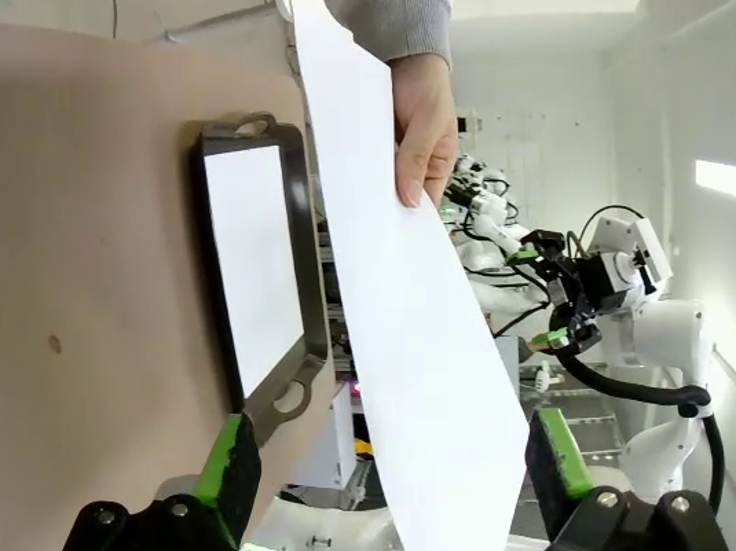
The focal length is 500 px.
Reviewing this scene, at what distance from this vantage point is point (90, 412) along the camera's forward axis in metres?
0.349

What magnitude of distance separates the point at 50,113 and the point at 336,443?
2.135m

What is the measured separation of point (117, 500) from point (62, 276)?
0.199 m

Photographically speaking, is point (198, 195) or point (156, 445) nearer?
point (156, 445)

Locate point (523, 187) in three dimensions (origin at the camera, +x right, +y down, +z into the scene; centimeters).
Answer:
(160.8, -91.1, 491.0)

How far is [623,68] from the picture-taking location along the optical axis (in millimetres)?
3945

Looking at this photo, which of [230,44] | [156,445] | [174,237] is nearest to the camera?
[156,445]

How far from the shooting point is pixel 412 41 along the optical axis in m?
0.298

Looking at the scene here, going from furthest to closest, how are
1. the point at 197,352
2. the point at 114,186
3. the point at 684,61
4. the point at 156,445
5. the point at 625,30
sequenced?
the point at 625,30 > the point at 684,61 > the point at 197,352 > the point at 156,445 > the point at 114,186

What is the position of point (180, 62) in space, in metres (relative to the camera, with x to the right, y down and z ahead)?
(-0.204, -0.230, 0.478)

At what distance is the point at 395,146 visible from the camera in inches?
11.23

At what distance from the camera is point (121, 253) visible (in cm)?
39.9

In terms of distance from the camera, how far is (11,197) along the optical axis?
281 millimetres

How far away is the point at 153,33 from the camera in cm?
161.2

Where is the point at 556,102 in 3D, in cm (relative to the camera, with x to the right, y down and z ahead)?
(192.7, -177.5, 461.8)

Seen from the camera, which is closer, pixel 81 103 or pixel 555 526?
pixel 555 526

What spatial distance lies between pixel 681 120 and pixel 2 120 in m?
3.775

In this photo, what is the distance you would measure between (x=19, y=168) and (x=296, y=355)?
1.744 feet

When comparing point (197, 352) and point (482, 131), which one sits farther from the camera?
point (482, 131)

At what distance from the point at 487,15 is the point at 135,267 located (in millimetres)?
4125

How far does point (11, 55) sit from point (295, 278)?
0.539m

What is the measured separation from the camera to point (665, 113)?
3.181 metres

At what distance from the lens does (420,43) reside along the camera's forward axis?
298mm
